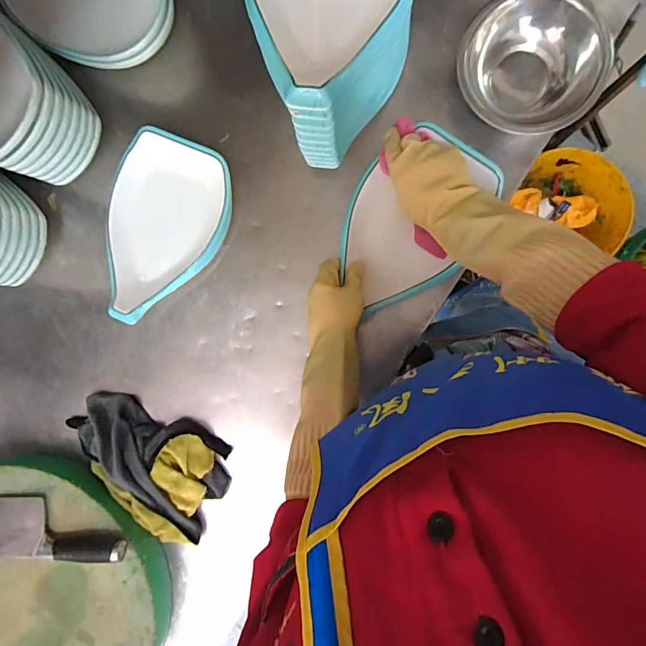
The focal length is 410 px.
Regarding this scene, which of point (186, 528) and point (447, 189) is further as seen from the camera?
point (186, 528)

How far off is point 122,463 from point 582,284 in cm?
59.8

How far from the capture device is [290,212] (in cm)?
58.4

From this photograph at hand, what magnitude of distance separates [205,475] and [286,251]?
1.114ft

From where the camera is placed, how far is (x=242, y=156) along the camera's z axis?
0.589 meters

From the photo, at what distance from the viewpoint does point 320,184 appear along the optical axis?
1.898 ft

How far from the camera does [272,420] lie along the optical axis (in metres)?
0.593

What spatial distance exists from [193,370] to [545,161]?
98.0 centimetres

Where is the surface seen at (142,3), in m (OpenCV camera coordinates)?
(-0.251, -0.445, 0.570)

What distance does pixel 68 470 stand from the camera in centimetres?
59.0

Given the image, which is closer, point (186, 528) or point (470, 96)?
point (470, 96)

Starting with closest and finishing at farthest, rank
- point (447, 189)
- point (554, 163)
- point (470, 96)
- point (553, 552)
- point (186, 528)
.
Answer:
point (553, 552) → point (447, 189) → point (470, 96) → point (186, 528) → point (554, 163)

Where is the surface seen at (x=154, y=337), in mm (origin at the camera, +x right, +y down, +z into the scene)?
(-249, 22, 606)

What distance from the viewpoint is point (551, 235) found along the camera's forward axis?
0.378 meters

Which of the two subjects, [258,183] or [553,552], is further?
[258,183]

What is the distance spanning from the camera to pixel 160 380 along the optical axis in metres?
0.607

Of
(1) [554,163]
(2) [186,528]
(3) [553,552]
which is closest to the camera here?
(3) [553,552]

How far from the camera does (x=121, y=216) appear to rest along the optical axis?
57.8cm

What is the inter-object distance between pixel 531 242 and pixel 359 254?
0.221 metres

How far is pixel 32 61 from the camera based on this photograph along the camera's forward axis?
0.478 metres

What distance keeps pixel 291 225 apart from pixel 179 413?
0.322 m

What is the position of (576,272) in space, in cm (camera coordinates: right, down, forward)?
(21.6, -4.3, 34.9)

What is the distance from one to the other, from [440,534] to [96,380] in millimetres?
581
